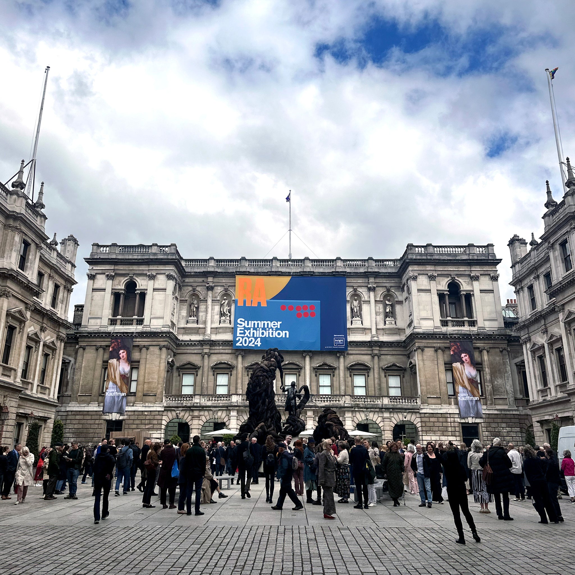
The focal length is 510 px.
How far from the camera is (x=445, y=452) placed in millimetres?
10766

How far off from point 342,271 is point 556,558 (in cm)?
4055

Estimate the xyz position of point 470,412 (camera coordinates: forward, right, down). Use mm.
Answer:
(41281, 14851, 10094)

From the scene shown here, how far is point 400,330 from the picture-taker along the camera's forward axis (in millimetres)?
47406

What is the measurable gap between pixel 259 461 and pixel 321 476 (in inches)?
301

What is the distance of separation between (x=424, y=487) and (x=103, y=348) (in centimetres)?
3568

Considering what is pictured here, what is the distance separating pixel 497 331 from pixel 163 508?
3745 centimetres

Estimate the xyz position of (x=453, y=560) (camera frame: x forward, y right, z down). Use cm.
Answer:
(841, 274, 450)

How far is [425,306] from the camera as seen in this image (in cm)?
4525

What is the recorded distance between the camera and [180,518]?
12.4m

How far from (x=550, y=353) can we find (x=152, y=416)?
3081cm

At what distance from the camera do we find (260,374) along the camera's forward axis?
78.7ft

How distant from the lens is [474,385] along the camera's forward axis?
42125mm

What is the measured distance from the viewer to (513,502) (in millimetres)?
17734

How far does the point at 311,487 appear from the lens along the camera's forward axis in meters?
16.2

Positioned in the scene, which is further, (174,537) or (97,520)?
(97,520)

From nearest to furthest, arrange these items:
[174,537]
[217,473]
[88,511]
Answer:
1. [174,537]
2. [88,511]
3. [217,473]

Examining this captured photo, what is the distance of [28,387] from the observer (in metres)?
33.1

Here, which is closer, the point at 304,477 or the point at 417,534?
the point at 417,534

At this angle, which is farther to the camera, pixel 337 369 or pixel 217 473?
pixel 337 369

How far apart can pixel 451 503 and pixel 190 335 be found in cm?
3947

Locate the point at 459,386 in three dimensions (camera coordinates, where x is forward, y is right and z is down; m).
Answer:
(42.00, 14.21, 8.14)

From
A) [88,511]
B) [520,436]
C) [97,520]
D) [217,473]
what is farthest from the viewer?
[520,436]
